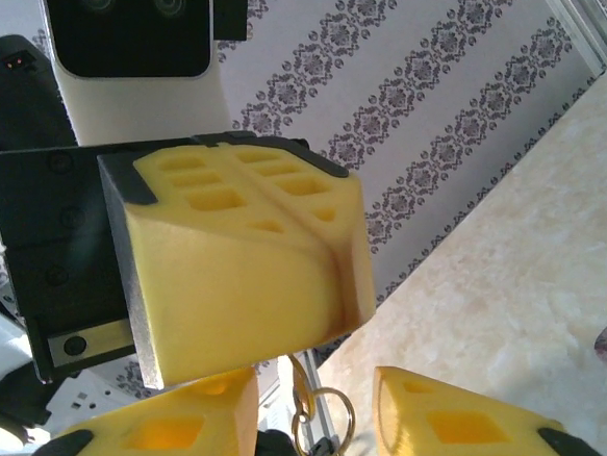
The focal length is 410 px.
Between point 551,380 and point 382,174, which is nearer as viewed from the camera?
point 551,380

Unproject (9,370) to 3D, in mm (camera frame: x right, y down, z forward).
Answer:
(-236, 115, 331)

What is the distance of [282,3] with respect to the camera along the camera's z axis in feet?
1.986

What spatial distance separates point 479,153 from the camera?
715 mm

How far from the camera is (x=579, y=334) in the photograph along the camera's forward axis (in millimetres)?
392

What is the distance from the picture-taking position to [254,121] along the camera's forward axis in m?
0.647

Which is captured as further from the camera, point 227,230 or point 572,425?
point 572,425

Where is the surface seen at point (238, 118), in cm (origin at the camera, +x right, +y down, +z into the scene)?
(-10.0, -17.1, 64.2)

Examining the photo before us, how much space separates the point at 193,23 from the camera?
12.0cm

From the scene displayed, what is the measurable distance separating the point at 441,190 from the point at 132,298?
70.2 cm

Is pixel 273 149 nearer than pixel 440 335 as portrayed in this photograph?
Yes

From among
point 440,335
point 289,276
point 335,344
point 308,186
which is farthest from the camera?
point 335,344

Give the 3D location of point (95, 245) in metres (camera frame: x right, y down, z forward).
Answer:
(-0.058, 0.005, 0.115)

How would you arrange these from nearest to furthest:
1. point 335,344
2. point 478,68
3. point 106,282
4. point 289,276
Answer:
point 289,276, point 106,282, point 478,68, point 335,344

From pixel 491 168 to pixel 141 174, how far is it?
29.34 inches

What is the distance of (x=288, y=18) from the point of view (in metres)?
0.612

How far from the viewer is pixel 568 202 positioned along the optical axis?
20.17 inches

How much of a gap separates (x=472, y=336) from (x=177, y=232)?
1.637ft

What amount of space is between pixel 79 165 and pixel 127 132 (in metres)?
0.017

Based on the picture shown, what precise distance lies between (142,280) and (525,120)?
0.788 metres

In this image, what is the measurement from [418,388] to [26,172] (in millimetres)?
105

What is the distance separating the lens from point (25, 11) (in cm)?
55.2

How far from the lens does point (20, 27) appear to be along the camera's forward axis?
21.86 inches
